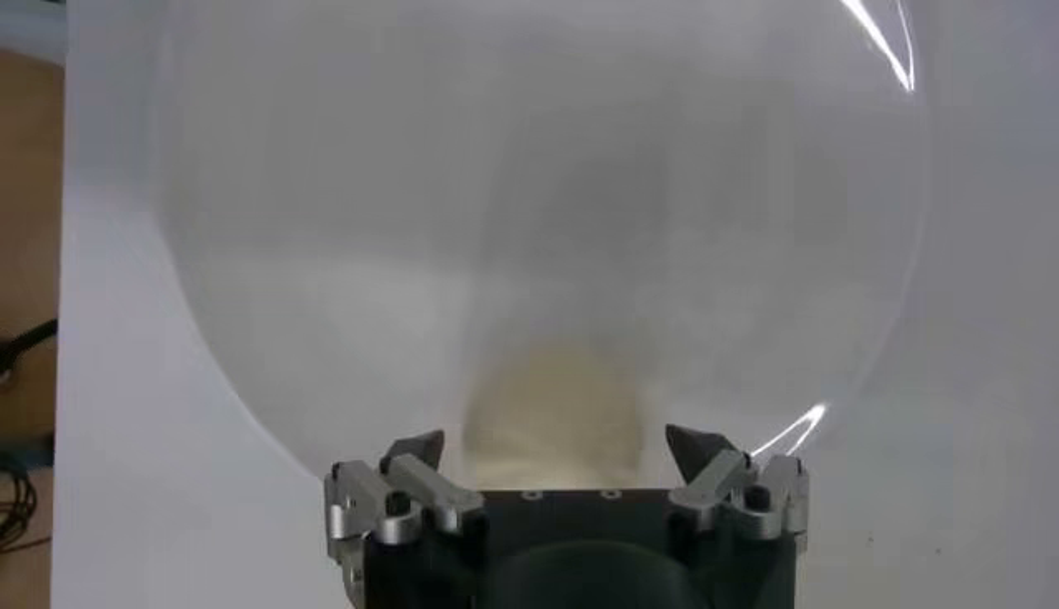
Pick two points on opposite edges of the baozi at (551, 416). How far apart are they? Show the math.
Real span ≈ 8.3 cm
Opposite edges: (466, 419), (641, 414)
Span in pixels = sqrt((641 - 466)^2 + (419 - 414)^2) = 175 px
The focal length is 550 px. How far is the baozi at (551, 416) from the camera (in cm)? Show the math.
Distance from the camera = focal length * real span / span in pixels = 550 * 8.3 / 175 = 26.1 cm
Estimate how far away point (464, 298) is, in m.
0.242
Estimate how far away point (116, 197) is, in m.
0.222
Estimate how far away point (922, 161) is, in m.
0.253
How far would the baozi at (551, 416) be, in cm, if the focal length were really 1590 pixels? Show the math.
Distance from the camera = focal length * real span / span in pixels = 1590 * 8.3 / 175 = 75.4 cm
